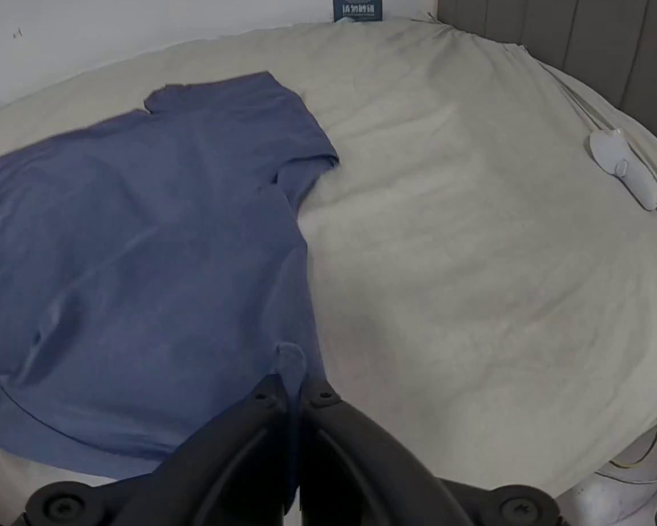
Prompt: Camera distance of pixel (x=364, y=102), in inches?
Response: 15.1 inches

Prompt: Is distance camera to pixel (x=251, y=109) smaller than 7 inches?
Response: no

Prompt: What's the camera depth reading for pixel (x=296, y=102), in inches?
Response: 14.7 inches

Prompt: hey which is further back, pixel (x=65, y=434) or pixel (x=117, y=222)
Response: pixel (x=117, y=222)

Prompt: Looking at this photo, what's the depth of pixel (x=242, y=314), in inches?
Response: 7.7 inches

Prompt: What's the depth of pixel (x=405, y=154) in this frame, in inches?
Response: 12.3 inches

